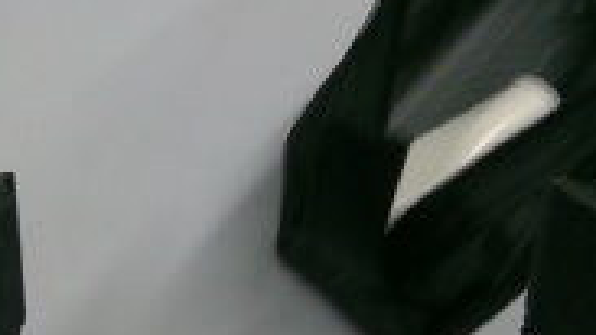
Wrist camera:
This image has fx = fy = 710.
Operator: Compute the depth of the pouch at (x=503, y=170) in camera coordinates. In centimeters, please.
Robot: 17.3 cm
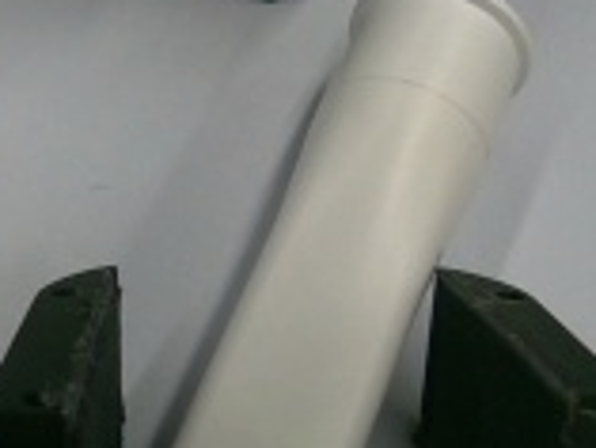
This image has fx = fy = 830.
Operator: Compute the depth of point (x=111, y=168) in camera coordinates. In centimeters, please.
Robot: 13.1 cm
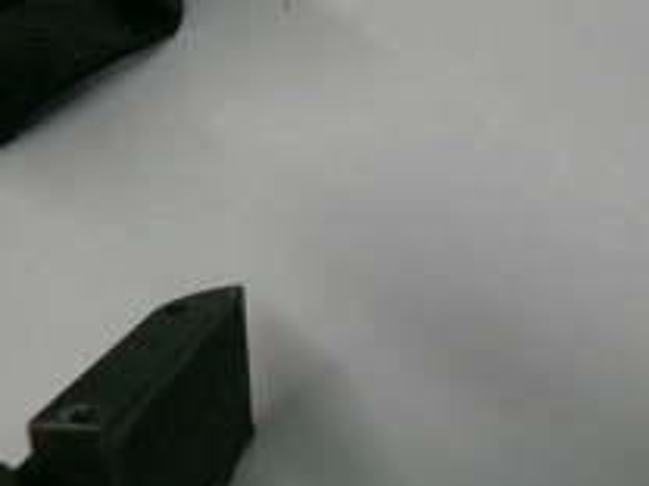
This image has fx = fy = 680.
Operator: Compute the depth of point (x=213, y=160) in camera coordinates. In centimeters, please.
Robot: 13.5 cm
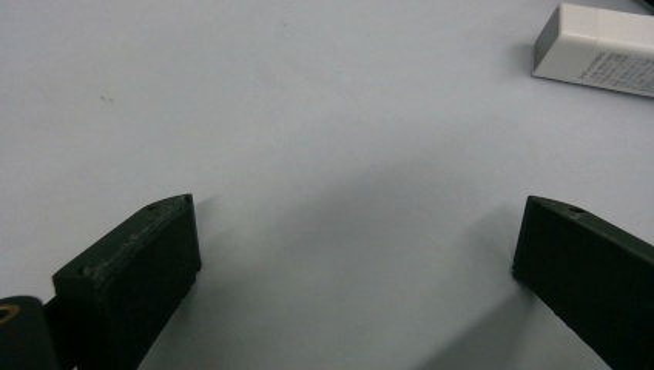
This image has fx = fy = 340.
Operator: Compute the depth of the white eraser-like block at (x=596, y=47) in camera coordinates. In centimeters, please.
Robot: 11.5 cm
